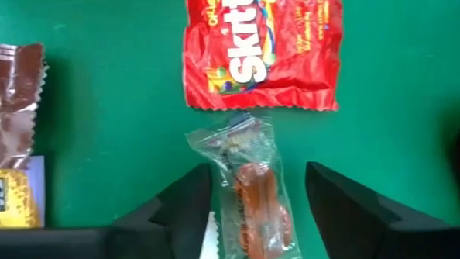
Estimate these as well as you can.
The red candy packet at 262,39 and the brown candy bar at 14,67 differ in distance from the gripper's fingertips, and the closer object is the red candy packet.
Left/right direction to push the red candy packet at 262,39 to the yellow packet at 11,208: left.
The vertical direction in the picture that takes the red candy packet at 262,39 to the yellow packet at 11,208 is down.
